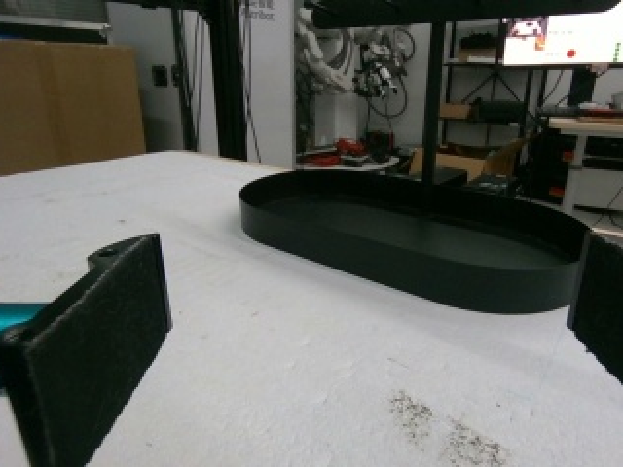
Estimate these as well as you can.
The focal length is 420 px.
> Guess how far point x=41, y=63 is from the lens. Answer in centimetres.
171.7 cm
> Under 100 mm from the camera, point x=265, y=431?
no
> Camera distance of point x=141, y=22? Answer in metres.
2.325 m
